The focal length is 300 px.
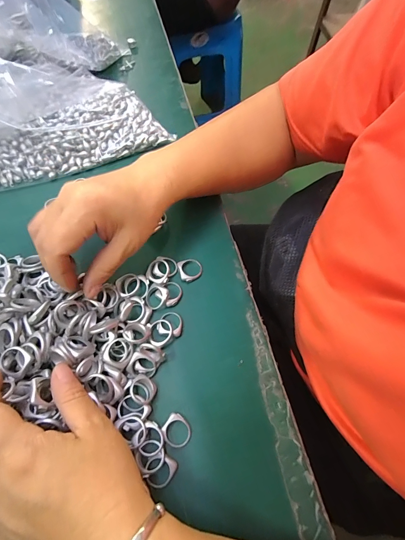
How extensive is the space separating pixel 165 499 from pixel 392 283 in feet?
0.680

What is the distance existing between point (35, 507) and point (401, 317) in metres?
0.228

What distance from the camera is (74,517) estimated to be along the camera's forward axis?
15.1cm

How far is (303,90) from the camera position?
27.2 cm

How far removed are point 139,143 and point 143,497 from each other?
325 millimetres

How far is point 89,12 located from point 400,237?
57.8 centimetres

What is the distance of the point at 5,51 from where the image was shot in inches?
14.32

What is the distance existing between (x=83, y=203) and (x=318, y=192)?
0.289 meters

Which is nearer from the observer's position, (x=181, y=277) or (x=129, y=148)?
(x=181, y=277)

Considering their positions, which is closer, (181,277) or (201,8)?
(181,277)

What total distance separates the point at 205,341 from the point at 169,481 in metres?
0.102

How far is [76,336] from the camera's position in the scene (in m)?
0.239

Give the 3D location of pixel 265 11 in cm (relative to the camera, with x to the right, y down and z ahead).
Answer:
(31.6, -133.8, 158.7)

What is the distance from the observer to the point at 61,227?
0.204m

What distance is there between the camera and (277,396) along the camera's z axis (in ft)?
0.786

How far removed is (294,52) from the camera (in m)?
1.573

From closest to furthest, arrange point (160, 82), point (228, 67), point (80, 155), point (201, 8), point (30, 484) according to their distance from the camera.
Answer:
1. point (30, 484)
2. point (80, 155)
3. point (160, 82)
4. point (201, 8)
5. point (228, 67)

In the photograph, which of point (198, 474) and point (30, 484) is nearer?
point (30, 484)

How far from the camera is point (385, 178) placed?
20.8 centimetres

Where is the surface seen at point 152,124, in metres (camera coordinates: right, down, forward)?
(-0.060, -0.170, 0.354)

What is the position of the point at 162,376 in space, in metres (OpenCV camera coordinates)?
(-0.033, 0.086, 0.244)

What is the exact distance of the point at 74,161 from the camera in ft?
1.099

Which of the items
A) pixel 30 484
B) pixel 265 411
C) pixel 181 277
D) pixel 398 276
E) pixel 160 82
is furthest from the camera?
pixel 160 82
